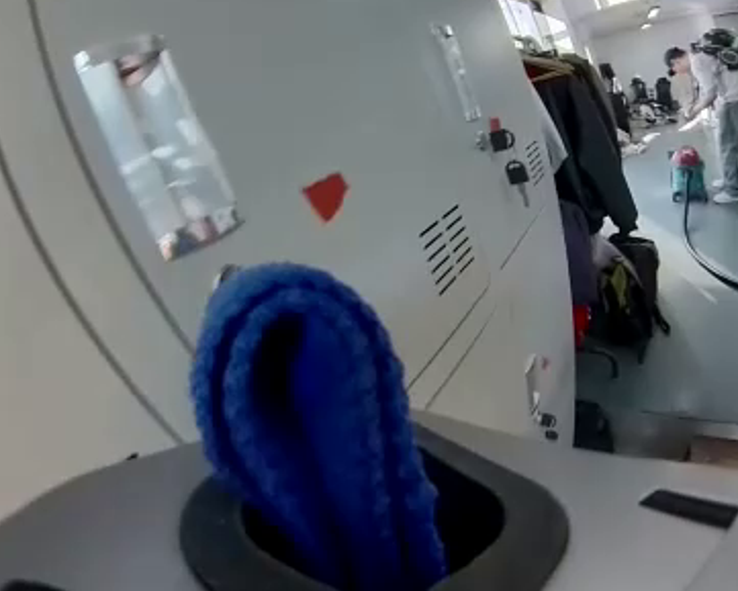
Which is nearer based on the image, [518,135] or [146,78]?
[146,78]

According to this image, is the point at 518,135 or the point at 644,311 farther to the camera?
the point at 644,311

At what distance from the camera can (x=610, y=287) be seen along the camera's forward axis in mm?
1285

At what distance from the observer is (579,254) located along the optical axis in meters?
0.888

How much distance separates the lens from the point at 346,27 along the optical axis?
0.551 ft

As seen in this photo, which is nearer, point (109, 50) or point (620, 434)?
point (109, 50)

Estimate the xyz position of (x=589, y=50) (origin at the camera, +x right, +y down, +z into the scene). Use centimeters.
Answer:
(413.3, -437.1, 392.8)

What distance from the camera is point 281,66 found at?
0.142 metres

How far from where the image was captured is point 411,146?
0.722 feet

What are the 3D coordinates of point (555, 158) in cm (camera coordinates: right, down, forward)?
(64.0, -45.4, 90.1)

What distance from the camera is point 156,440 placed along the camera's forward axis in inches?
4.71

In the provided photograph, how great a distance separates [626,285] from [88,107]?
178.1 centimetres

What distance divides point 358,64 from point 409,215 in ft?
0.380

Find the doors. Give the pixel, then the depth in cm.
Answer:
(279, 88), 14.3 cm

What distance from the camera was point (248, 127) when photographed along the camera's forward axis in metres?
0.136

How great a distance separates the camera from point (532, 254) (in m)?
0.408

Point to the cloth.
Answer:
(311, 434)

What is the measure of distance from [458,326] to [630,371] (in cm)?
151.5

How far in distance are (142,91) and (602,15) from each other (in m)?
6.956
